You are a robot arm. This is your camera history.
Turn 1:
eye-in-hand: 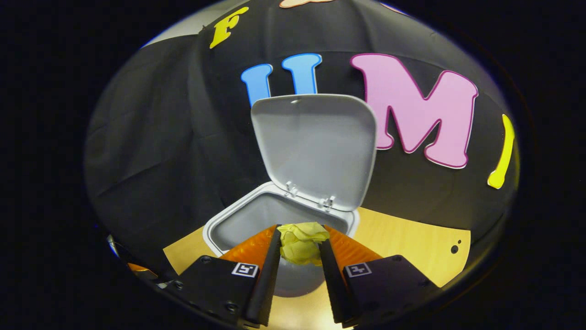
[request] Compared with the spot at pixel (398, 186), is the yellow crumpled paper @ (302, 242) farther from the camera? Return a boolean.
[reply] False
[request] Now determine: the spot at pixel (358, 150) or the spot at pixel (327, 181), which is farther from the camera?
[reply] spot at pixel (327, 181)
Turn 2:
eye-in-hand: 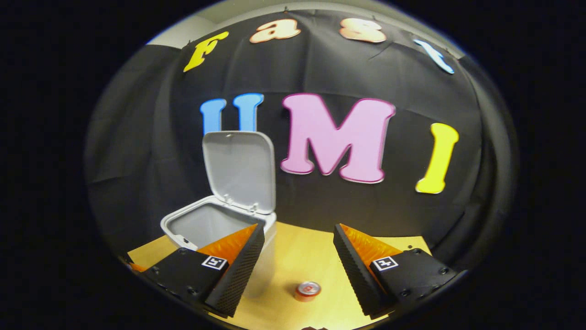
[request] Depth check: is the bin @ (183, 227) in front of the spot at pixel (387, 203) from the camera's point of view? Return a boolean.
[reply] True
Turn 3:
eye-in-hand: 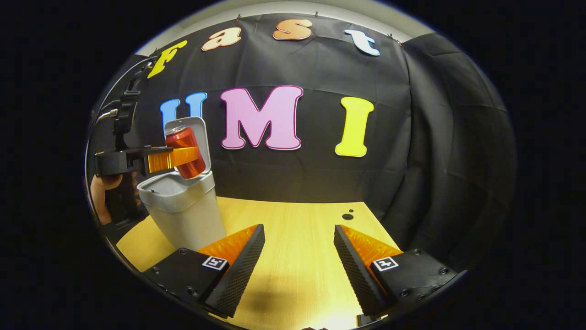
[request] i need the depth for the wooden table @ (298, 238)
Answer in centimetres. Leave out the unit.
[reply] 48.6
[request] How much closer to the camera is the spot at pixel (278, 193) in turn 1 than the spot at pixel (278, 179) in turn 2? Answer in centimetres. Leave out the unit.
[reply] 25.3
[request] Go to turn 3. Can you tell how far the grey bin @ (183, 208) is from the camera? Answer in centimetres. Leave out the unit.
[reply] 24.5
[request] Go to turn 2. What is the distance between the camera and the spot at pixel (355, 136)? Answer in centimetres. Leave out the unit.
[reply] 40.8
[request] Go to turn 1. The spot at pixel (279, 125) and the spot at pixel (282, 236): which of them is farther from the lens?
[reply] spot at pixel (279, 125)
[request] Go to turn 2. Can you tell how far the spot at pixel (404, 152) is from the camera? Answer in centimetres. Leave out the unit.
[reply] 37.8
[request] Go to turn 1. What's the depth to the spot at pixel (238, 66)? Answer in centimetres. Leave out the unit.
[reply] 37.2
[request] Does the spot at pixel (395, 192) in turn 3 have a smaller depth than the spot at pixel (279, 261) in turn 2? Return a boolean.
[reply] False
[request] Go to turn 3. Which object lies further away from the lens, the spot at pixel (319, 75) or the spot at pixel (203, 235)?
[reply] spot at pixel (319, 75)
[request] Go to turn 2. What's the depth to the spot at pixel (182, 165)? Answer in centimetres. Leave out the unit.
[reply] 54.5
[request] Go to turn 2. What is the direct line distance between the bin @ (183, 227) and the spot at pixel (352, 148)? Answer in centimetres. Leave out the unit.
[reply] 52.9
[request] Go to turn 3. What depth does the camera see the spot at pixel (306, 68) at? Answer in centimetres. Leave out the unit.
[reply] 48.5
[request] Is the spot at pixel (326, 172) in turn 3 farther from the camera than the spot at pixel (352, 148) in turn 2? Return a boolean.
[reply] True
